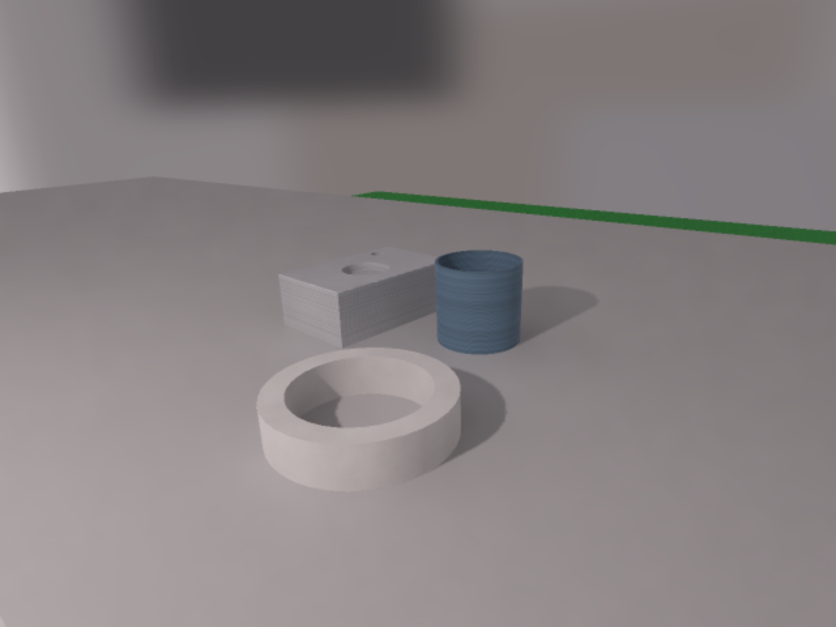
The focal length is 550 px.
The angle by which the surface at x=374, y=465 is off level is 90°.
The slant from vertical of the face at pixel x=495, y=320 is 1°.
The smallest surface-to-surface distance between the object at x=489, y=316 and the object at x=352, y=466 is 5.8 centimeters.
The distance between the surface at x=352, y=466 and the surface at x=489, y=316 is 15.9 centimeters.
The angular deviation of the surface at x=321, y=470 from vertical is 0°.
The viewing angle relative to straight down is 70°.
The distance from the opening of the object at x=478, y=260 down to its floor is 5.5 centimeters.
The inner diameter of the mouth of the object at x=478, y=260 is 5.7 centimeters.
